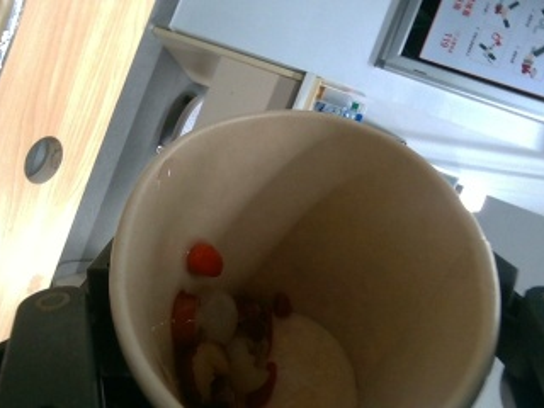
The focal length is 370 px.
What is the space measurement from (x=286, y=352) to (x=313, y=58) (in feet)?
4.729

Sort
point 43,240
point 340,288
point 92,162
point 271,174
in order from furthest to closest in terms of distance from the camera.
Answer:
point 92,162, point 43,240, point 340,288, point 271,174

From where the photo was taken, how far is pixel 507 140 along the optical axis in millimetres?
1346

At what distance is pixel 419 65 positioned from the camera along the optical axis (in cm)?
137.5

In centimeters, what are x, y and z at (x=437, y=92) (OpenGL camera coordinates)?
(60.0, 40.5, -137.2)

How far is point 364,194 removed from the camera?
0.341ft

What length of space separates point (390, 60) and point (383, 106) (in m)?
0.170

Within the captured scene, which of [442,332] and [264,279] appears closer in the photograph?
[442,332]

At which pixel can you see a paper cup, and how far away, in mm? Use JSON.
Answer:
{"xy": [300, 255], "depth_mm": 136}

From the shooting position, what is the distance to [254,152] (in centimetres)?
10.1

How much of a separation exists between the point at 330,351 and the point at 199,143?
0.302 feet

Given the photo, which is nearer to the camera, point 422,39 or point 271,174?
point 271,174

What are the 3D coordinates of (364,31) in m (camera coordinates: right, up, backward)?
(0.345, 0.646, -1.398)

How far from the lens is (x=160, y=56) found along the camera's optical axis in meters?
1.661

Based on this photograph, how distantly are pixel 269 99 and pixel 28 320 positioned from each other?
4.836 feet

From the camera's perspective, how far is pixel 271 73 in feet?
4.824

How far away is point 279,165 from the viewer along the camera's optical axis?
0.108 metres

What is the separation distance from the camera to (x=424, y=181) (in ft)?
0.292
